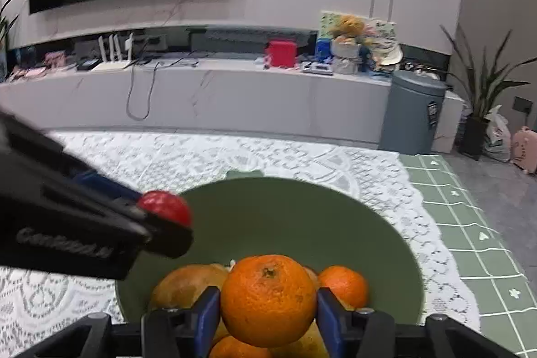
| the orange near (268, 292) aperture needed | 0.036m |
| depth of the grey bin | 1.235m |
